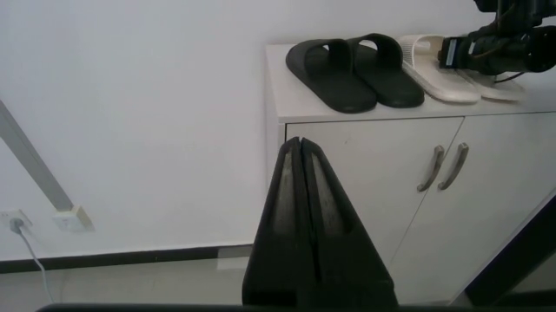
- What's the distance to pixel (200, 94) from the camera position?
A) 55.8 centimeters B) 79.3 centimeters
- A
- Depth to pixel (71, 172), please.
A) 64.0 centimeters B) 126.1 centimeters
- A
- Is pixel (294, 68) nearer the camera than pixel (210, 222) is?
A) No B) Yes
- B
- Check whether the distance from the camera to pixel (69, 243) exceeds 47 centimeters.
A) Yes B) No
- A
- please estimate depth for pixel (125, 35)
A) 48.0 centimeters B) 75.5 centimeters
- A
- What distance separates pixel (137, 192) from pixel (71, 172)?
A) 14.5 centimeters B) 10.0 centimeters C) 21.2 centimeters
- A
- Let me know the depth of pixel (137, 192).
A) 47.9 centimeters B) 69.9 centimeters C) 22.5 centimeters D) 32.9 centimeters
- B
